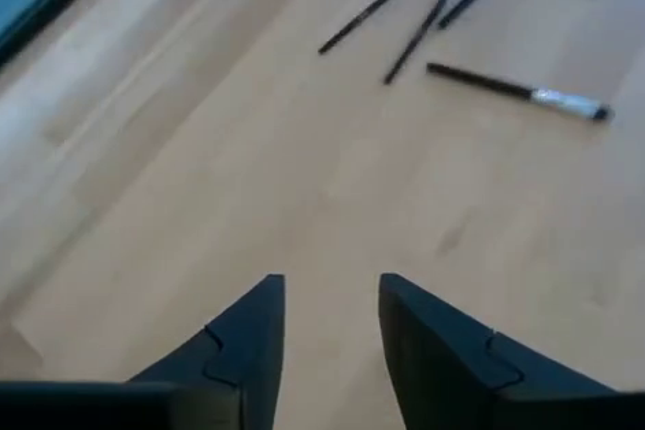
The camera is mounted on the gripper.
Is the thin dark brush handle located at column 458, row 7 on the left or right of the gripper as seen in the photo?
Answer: Right, I think.
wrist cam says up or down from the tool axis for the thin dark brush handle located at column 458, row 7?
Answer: That's a move up.
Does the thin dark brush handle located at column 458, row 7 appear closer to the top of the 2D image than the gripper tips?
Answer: Yes.
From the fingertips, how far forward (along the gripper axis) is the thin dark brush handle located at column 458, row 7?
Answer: Still 319 mm.
